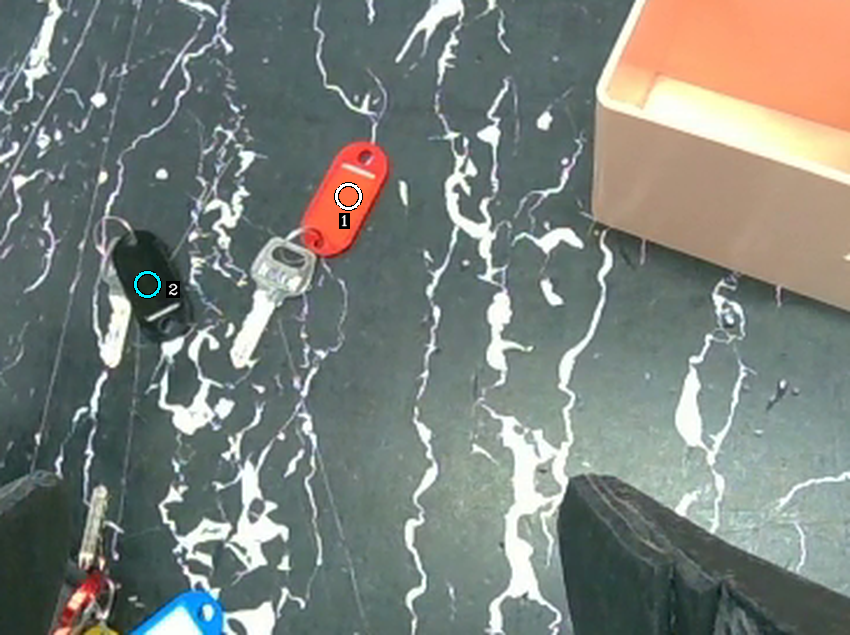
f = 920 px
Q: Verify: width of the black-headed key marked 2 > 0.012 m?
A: yes
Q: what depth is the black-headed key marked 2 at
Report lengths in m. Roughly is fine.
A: Close to 0.36 m.
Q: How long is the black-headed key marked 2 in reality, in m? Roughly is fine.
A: It comes to about 0.05 m.
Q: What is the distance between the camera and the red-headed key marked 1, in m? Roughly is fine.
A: It's roughly 0.35 m from the lens.
